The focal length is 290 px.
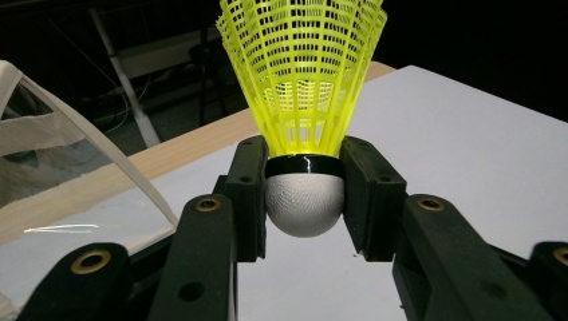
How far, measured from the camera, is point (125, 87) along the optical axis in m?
1.497

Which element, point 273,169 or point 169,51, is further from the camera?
point 169,51

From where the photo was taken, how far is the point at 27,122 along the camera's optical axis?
0.617ft

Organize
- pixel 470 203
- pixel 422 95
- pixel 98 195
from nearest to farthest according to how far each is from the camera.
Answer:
pixel 470 203
pixel 98 195
pixel 422 95

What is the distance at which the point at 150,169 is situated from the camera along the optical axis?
1.367 feet

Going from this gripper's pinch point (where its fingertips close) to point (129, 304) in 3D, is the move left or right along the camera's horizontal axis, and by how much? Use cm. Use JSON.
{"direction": "left", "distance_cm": 4.1}

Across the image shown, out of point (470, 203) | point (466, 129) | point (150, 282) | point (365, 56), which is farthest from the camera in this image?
point (466, 129)

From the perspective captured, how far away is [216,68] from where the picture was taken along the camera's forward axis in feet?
3.708

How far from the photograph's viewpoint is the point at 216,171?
0.378m

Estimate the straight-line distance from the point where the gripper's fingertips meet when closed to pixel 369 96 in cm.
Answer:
41.7

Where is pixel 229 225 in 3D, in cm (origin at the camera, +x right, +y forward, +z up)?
(-1.2, 6.5, -1.5)

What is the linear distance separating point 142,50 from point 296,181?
5.529ft

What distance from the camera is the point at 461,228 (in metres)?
0.064

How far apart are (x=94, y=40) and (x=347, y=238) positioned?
174.1cm

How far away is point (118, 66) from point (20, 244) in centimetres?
133.6

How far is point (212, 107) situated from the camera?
5.288 feet

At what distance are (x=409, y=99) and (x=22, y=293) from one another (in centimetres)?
54.6

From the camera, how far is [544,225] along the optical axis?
0.294 meters

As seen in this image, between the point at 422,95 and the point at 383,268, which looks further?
the point at 422,95

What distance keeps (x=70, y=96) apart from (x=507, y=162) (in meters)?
1.733

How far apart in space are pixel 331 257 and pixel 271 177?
21.2 cm

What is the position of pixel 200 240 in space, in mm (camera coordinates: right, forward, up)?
(-17, 60, -17)

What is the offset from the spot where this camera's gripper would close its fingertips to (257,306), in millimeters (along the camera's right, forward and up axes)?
(-33, 139, -125)

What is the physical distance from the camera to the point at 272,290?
260mm

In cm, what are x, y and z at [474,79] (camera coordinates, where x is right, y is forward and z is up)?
(66.7, 100.8, 28.4)

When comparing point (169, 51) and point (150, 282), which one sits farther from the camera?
point (169, 51)

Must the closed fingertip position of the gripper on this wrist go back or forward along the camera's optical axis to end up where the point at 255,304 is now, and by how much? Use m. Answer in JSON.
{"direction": "forward", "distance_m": 0.141}
